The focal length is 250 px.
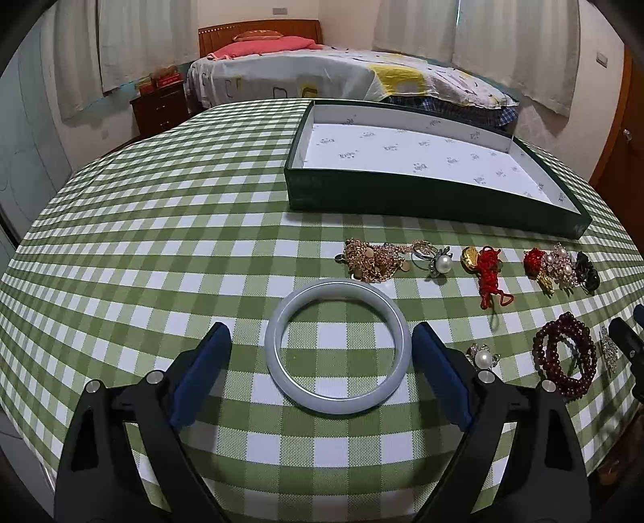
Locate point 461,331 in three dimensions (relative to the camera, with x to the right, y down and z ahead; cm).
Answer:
(7.8, 4.0, 12.0)

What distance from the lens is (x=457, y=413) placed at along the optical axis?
0.202 ft

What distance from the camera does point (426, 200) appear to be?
0.168 meters

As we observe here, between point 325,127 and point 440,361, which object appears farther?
point 325,127

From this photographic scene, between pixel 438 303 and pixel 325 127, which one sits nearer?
pixel 438 303

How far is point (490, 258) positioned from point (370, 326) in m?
0.099

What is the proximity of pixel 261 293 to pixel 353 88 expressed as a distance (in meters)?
0.599

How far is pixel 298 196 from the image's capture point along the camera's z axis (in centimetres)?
17.2

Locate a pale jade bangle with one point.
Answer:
[273, 342]

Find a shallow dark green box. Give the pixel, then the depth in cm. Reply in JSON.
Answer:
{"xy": [402, 197], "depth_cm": 16.7}

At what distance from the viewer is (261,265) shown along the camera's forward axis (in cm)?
14.9

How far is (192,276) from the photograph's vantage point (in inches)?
5.60

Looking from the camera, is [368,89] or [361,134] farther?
[368,89]

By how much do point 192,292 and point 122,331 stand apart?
5.7 centimetres

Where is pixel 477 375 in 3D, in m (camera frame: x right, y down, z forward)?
(0.054, 0.041, 0.068)

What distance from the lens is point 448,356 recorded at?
0.270ft

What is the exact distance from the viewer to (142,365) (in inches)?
3.98

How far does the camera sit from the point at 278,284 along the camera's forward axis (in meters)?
0.140

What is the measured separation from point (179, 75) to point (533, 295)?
7.662 feet
